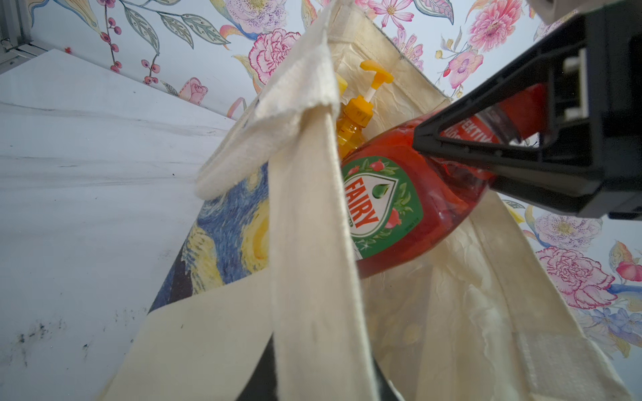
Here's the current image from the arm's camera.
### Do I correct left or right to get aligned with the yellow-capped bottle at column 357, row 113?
right

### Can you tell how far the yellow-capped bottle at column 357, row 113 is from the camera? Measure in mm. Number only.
273

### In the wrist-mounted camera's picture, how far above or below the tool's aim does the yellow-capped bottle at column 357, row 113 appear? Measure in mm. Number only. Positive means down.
-48

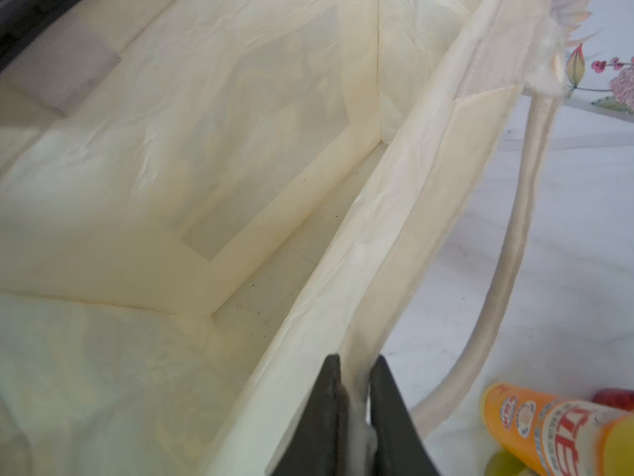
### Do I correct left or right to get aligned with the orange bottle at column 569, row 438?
right

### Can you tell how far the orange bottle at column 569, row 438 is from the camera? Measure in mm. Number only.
158

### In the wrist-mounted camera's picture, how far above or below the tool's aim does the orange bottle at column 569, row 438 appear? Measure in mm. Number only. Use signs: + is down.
88

